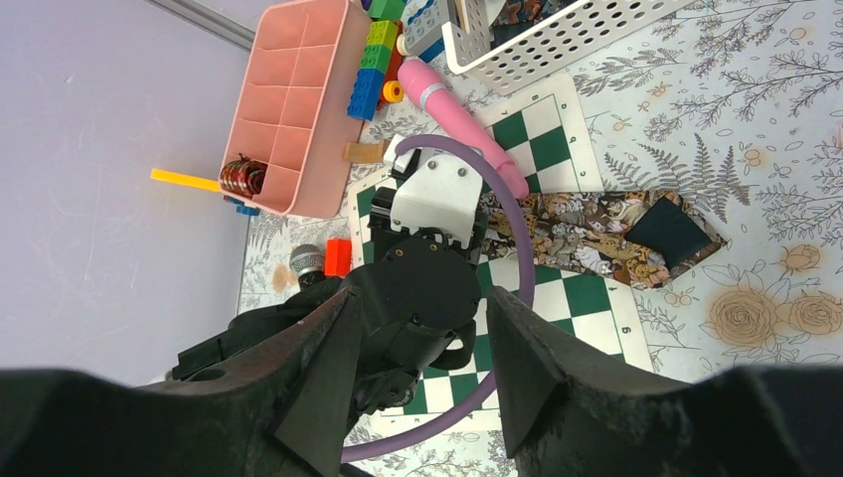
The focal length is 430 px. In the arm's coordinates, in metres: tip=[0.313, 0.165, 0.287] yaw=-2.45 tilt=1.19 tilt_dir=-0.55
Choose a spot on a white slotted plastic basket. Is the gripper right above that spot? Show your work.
White slotted plastic basket: pixel (595, 22)
Where the gripper would land: (636, 315)
Error right in the image ≈ 0.003 m
Error up in the image ≈ 0.250 m
Image right, in the arm's axes = (cos(yaw), sin(yaw)) = (cos(-2.45), sin(-2.45)) = (-0.770, -0.638)
Image up, in the arm's axes = (-sin(yaw), cos(yaw)) = (0.638, -0.770)
Move = error right × image right + error up × image up = 0.003 × (-0.770, -0.638) + 0.250 × (0.638, -0.770) = (0.157, -0.194) m
Goal = tip + move = (0.313, 0.165) + (0.157, -0.194) = (0.470, -0.029) m
Distance to move = √(0.157² + (-0.194)²) = 0.250 m
Lined up (within 0.02 m)? 0.250 ≥ 0.02, so no
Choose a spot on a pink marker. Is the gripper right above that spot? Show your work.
Pink marker: pixel (420, 79)
Where the gripper would land: (636, 315)
Error right in the image ≈ -0.199 m
Error up in the image ≈ 0.277 m
Image right, in the arm's axes = (cos(yaw), sin(yaw)) = (cos(-2.45), sin(-2.45)) = (-0.770, -0.638)
Image up, in the arm's axes = (-sin(yaw), cos(yaw)) = (0.638, -0.770)
Move = error right × image right + error up × image up = -0.199 × (-0.770, -0.638) + 0.277 × (0.638, -0.770) = (0.330, -0.086) m
Goal = tip + move = (0.313, 0.165) + (0.330, -0.086) = (0.643, 0.079) m
Distance to move = √(0.330² + (-0.086)²) = 0.341 m
Lined up (within 0.02 m)? 0.341 ≥ 0.02, so no
